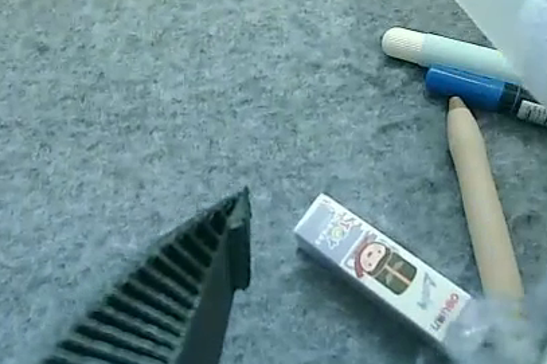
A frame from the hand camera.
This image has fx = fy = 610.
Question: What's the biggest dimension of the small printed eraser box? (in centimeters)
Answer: 5.0

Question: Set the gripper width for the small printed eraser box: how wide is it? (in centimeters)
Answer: 1.7

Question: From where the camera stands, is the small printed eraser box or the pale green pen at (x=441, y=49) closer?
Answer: small printed eraser box

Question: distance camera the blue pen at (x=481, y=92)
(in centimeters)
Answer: 20.7

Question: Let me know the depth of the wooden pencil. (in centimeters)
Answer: 18.8

